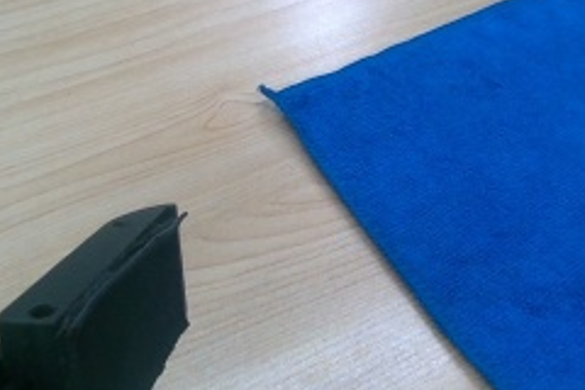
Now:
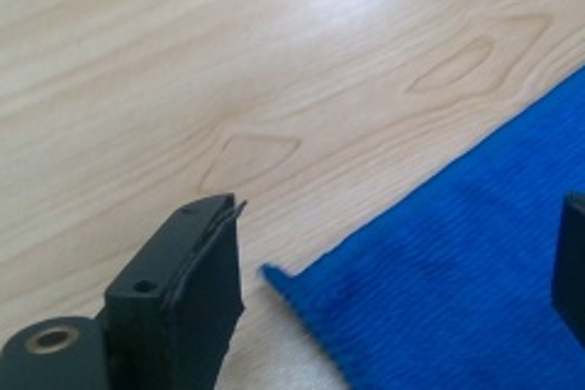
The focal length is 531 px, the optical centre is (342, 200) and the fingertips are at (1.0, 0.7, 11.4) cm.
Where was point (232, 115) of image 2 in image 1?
[227, 89]
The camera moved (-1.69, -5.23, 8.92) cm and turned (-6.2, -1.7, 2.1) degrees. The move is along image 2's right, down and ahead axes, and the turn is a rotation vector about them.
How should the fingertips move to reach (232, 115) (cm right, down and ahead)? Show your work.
In image 1: (227, 89)
Lens distortion: small
Corrected for the turn = (227, 89) rotated by (6.2, 1.7, -2.1) degrees = (235, 32)
Parallax in y = 32 - 115 = -83 px
Pixels from centre = 32 - 200 = -168 px
Depth = (focal length * move down - pixels from centre * move ahead) / parallax = (531 * (-5.23) - (-168) * 8.92) / (-83) = (-2777.13 - (-1498.56)) / (-83) = -1278.57 / (-83) = 15.4 cm
Right of the camera = (x - centre x) * depth / focal length = (232 - 342) * 15.4 / 531 = -3.2 cm
Down from the camera = (y - centre y) * depth / focal length = (115 - 200) * 15.4 / 531 = -2.5 cm
From the fingertips = (right, down, depth) - fingertips = (-3.2, -2.5, 15.4) - (1.0, 0.7, 11.4) = (-4.2, -3.2, 4.0) cm
Between the fingers? no
